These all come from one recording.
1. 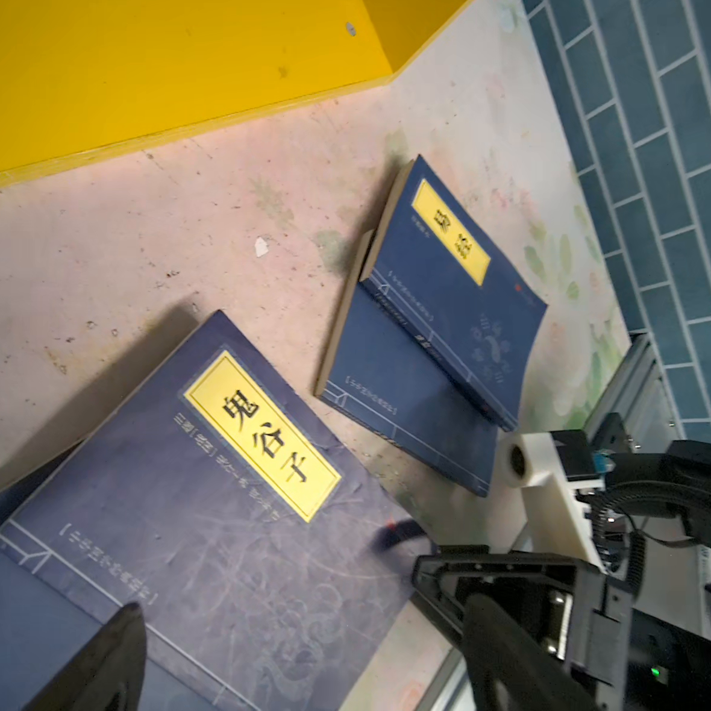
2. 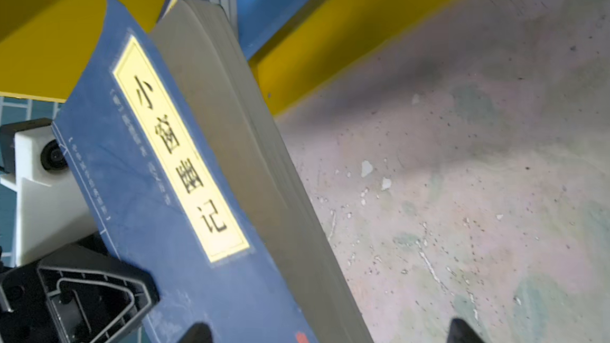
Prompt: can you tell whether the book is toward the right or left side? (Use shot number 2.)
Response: left

